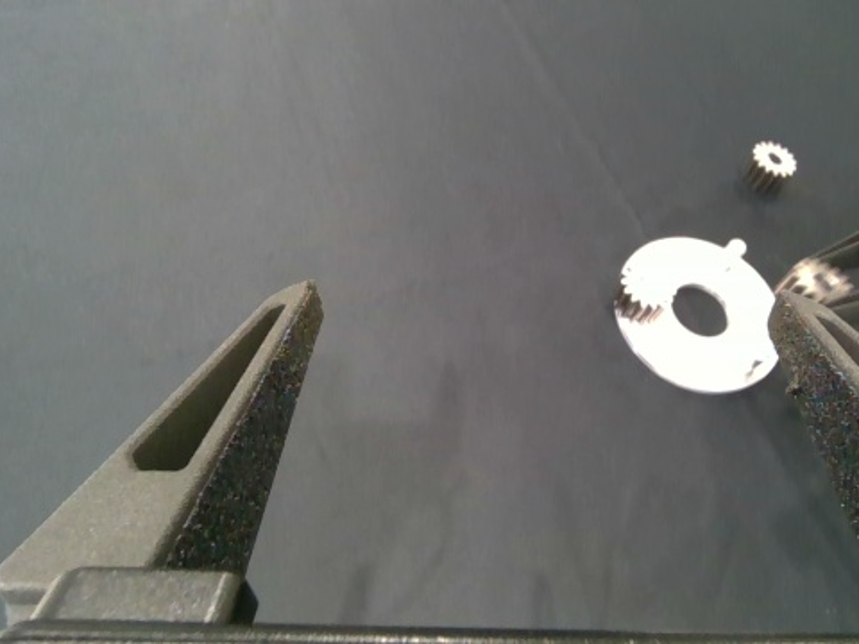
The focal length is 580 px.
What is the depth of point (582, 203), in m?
0.507
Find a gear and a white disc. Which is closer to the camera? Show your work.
Gear: at (773, 161), depth ≈ 55.0 cm
White disc: at (714, 365), depth ≈ 44.1 cm
Comparison: 44.1 < 55.0
Closer to the camera: white disc
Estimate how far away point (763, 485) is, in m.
0.405
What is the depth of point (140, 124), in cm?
48.0
